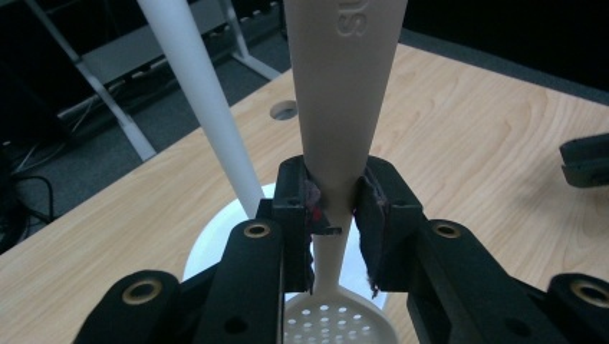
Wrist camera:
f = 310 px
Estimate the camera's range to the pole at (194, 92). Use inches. 6.8 inches
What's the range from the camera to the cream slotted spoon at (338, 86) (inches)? 2.6 inches
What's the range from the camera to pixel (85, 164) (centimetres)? 144.5 centimetres
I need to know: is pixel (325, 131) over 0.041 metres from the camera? yes
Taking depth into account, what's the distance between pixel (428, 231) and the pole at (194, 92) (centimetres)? 14.7 centimetres
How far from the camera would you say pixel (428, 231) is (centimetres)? 7.3 centimetres
